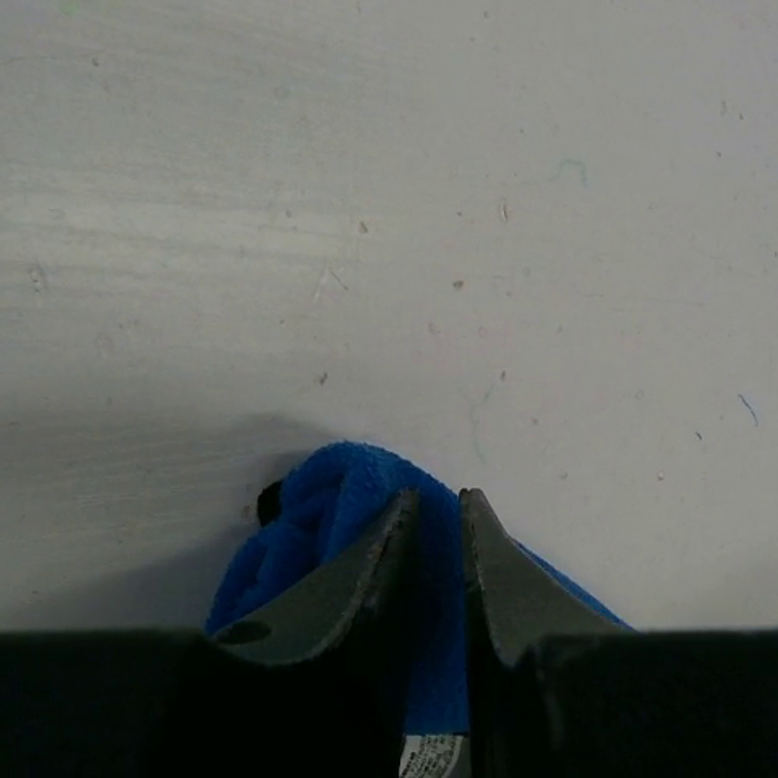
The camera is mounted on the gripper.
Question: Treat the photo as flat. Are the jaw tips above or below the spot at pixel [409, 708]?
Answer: In the photo, the jaw tips are above the spot at pixel [409, 708].

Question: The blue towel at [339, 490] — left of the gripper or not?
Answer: Yep.

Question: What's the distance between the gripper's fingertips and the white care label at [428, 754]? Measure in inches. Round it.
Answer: About 3 inches from the white care label at [428, 754].

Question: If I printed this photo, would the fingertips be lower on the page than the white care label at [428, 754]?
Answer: Nope.

